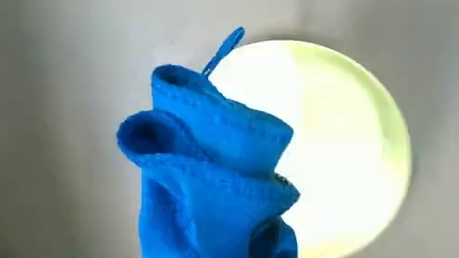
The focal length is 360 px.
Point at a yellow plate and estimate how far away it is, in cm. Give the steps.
Pixel: (347, 163)
Opposite edges: (278, 40), (374, 239)
Apparent size = √((374 - 278)² + (239 - 40)²) = 221 px
True size ≈ 16.7 cm
Distance = focal length × true size / apparent size = 360 × 16.7 / 221 = 27.2 cm
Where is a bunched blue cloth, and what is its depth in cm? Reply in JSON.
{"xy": [213, 190], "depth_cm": 11.8}
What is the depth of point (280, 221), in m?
0.140
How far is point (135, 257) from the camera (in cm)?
35.7
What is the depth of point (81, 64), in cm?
30.2
